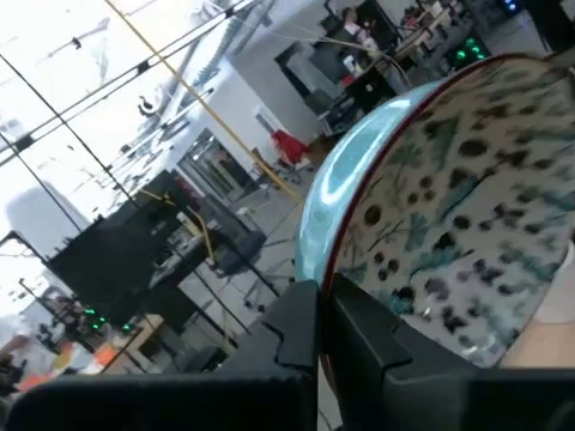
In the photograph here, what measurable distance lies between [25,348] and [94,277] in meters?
0.641

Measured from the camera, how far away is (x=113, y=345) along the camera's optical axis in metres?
2.466

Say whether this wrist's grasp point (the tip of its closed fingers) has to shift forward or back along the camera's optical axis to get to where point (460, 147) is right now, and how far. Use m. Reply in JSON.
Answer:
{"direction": "forward", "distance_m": 0.045}

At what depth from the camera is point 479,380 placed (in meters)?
0.036

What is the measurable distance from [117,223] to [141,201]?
21.9 cm

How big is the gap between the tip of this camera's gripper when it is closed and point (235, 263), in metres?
3.017

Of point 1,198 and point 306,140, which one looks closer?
point 1,198

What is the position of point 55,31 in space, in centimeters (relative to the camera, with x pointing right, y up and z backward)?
(-193.0, 153.1, -316.5)

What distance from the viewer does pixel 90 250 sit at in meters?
2.566

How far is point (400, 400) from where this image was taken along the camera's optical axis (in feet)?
0.169

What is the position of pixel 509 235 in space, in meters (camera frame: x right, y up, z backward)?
(0.096, -0.009, -0.169)

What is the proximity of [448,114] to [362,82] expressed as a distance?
4288 mm

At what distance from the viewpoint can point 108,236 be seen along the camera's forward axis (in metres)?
2.564

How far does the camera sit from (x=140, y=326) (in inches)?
96.81

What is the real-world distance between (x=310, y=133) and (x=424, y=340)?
19.164 ft

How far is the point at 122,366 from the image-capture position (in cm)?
226.5

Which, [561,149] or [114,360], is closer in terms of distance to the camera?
[561,149]

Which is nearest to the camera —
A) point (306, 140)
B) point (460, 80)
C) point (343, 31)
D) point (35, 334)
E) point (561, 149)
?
point (460, 80)

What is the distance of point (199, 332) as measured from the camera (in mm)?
2734

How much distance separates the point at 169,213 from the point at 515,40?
11.888 feet

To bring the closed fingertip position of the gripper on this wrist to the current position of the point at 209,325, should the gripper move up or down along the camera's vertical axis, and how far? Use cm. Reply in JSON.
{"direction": "down", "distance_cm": 77.5}

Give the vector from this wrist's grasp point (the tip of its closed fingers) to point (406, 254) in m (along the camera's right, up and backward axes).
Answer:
(0.043, 0.004, -0.055)

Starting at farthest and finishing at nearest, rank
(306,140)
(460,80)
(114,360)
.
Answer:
1. (306,140)
2. (114,360)
3. (460,80)

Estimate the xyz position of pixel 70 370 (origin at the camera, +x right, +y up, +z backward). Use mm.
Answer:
(-1366, -974, -2374)

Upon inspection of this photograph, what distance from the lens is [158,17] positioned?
393.2 cm

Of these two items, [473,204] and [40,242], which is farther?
[40,242]
